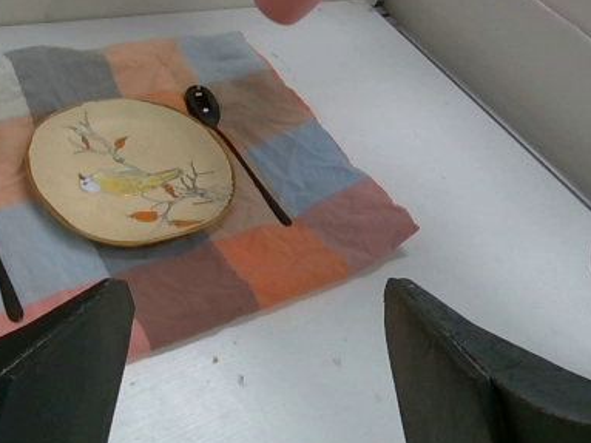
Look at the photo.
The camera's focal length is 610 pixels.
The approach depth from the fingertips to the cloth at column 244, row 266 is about 0.241 m.
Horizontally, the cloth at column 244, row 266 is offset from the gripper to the left.
